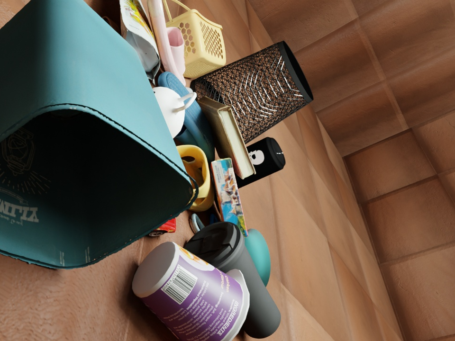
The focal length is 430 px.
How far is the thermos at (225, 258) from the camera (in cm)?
74.1
